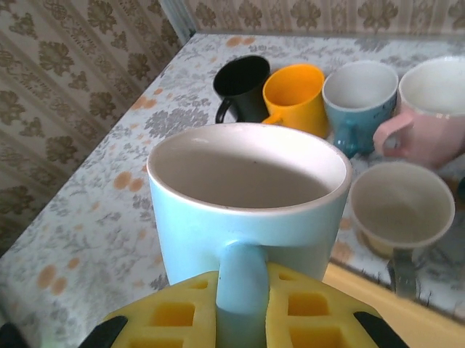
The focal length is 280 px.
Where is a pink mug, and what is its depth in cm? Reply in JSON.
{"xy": [429, 126], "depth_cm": 27.6}
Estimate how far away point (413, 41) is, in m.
0.469
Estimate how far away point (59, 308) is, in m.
0.430
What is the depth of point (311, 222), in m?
0.090
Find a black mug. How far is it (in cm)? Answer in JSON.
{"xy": [240, 81], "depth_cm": 45.6}
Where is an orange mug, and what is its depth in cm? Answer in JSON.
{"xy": [293, 98], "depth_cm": 41.7}
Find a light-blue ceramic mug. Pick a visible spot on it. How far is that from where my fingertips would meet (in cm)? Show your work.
Where the fingertips would meet: at (238, 281), depth ≈ 9.3 cm
Light-blue ceramic mug: at (359, 90), depth ≈ 35.7 cm
Forward = object depth - fingertip depth = 35.7 - 9.3 = 26.4 cm
Right of the fingertips ≈ 15.7 cm
Down from the fingertips ≈ -14.1 cm
Straight-line distance = sqrt(forward^2 + right^2 + down^2) = sqrt(26.4^2 + 15.7^2 + (-14.1)^2) = 33.8 cm
